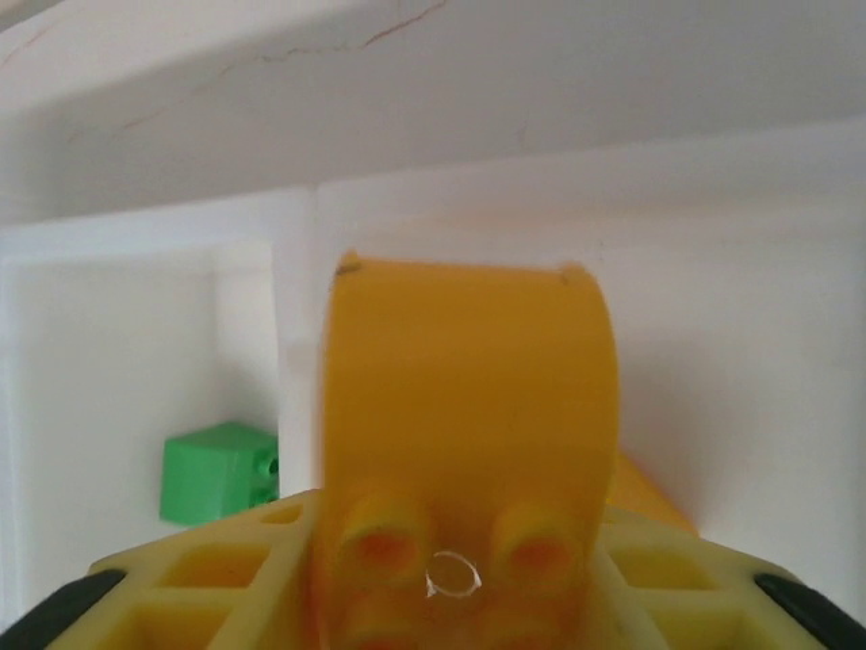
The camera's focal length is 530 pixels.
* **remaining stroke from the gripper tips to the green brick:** 0.073 meters
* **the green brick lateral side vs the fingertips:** Left
